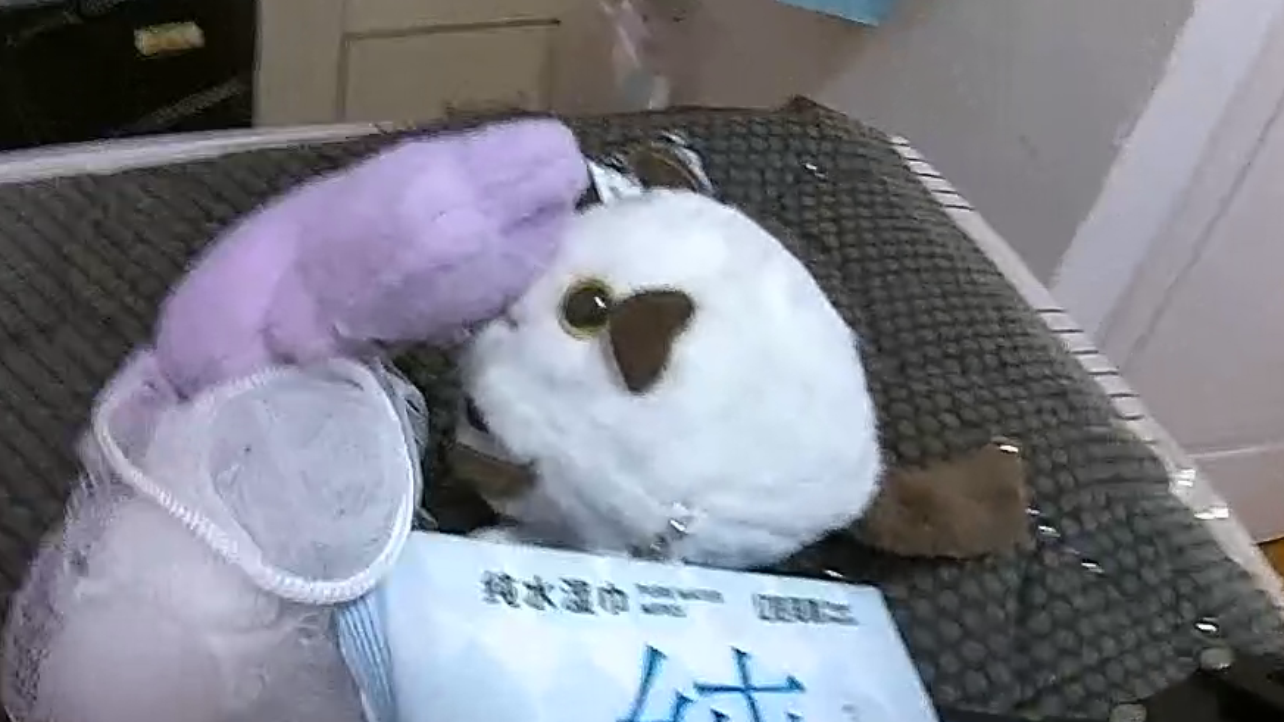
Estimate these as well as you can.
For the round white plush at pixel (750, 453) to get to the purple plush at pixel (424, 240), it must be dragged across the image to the left.
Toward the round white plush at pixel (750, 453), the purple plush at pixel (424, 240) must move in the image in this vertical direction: down.
